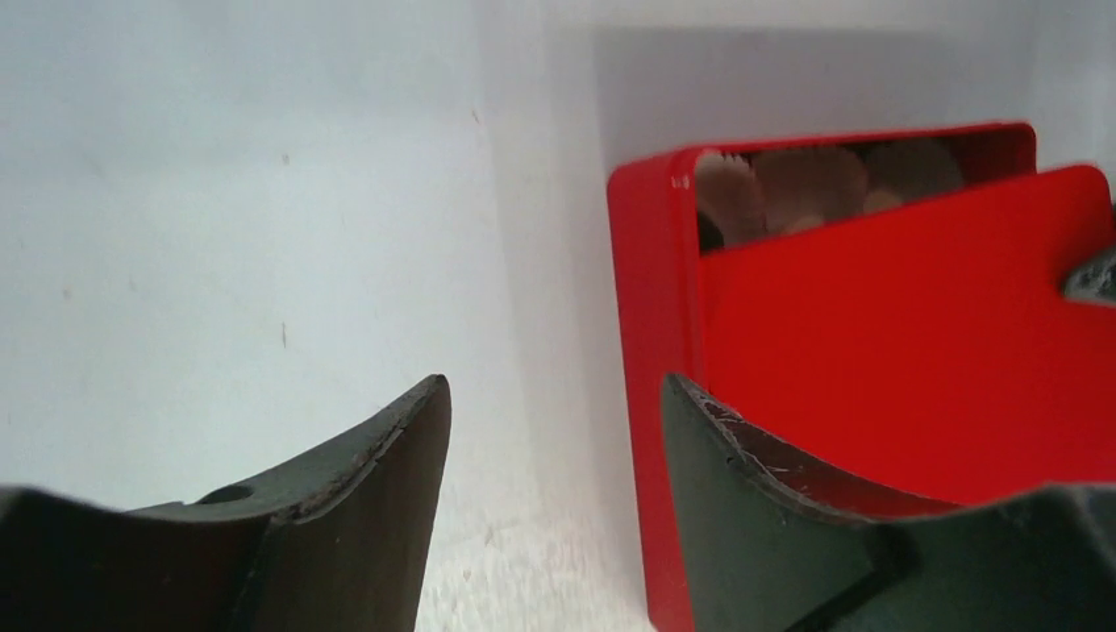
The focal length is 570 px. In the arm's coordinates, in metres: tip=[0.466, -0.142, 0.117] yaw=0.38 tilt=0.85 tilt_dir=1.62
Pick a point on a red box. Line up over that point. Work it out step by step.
Red box: at (675, 283)
Where the gripper would land: (471, 337)
Gap right in the picture ≈ 0.071 m
Gap up in the picture ≈ 0.024 m
Picture right, in the arm's axes = (cos(yaw), sin(yaw)) = (cos(0.38), sin(0.38)) = (0.929, 0.371)
Picture up, in the arm's axes = (-sin(yaw), cos(yaw)) = (-0.371, 0.929)
Move = gap right * picture right + gap up * picture up = 0.071 * (0.929, 0.371) + 0.024 * (-0.371, 0.929) = (0.057, 0.049) m
Goal = tip + move = (0.466, -0.142) + (0.057, 0.049) = (0.523, -0.093) m
Distance to move = sqrt(0.057^2 + 0.049^2) = 0.075 m
Lined up already (within 0.02 m)? 0.075 >= 0.02, so no
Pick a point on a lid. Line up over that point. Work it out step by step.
Lid: at (904, 349)
Where the gripper would land: (471, 337)
Gap right in the picture ≈ 0.179 m
Gap up in the picture ≈ -0.006 m
Picture right, in the arm's axes = (cos(yaw), sin(yaw)) = (cos(0.38), sin(0.38)) = (0.929, 0.371)
Picture up, in the arm's axes = (-sin(yaw), cos(yaw)) = (-0.371, 0.929)
Move = gap right * picture right + gap up * picture up = 0.179 * (0.929, 0.371) + (-0.006) * (-0.371, 0.929) = (0.169, 0.061) m
Goal = tip + move = (0.466, -0.142) + (0.169, 0.061) = (0.635, -0.081) m
Distance to move = sqrt(0.169^2 + 0.061^2) = 0.180 m
Lined up already (within 0.02 m)? 0.180 >= 0.02, so no
